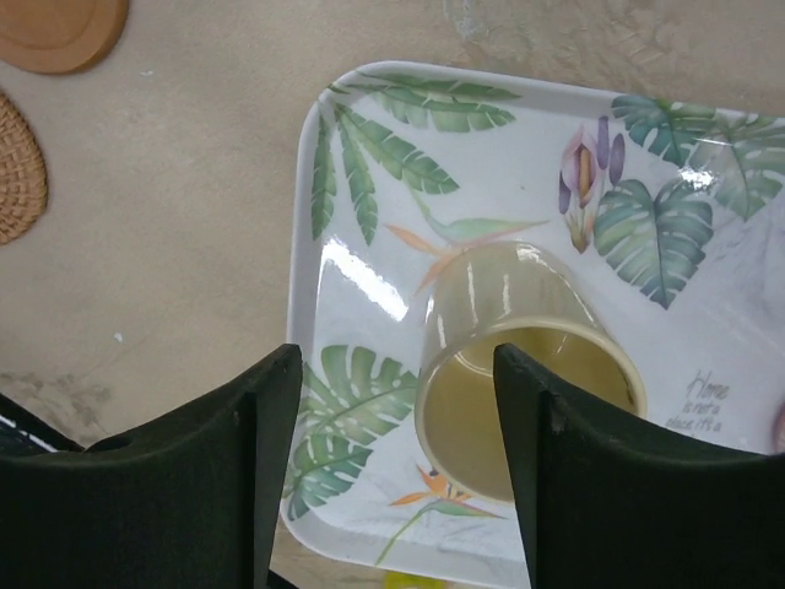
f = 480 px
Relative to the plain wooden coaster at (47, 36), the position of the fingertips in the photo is lower.
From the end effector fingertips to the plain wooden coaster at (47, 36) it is 0.226 m.
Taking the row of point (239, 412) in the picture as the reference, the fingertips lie above it.
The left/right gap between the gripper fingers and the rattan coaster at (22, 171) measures 0.198 m left.
